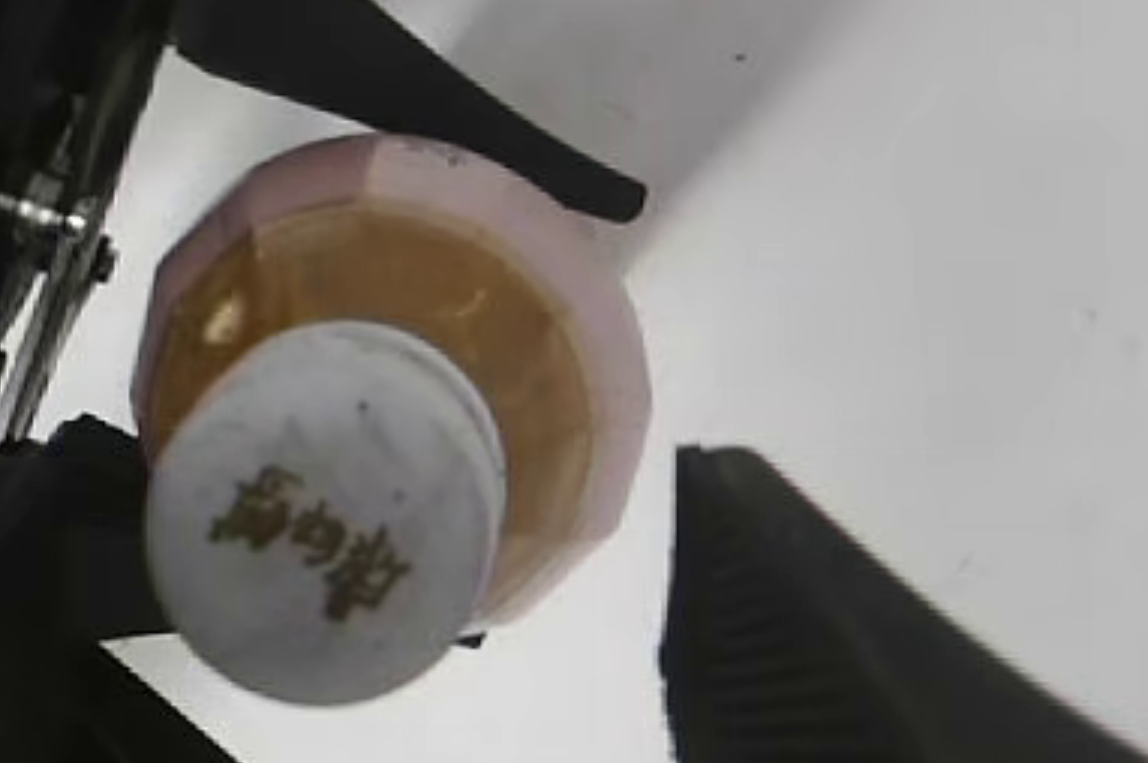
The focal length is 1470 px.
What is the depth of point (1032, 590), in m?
0.329
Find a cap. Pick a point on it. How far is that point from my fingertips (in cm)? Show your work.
Where the fingertips would meet: at (368, 567), depth ≈ 12.1 cm
Cap: at (320, 515), depth ≈ 11.5 cm
Forward = object depth - fingertip depth = 11.5 - 12.1 = -0.6 cm
Right of the fingertips ≈ -0.4 cm
Down from the fingertips ≈ -0.5 cm
Straight-line distance = √(forward² + right² + down²) = √((-0.6)² + (-0.4)² + (-0.5)²) = 0.9 cm
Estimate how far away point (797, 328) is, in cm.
33.0
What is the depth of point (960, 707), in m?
0.081
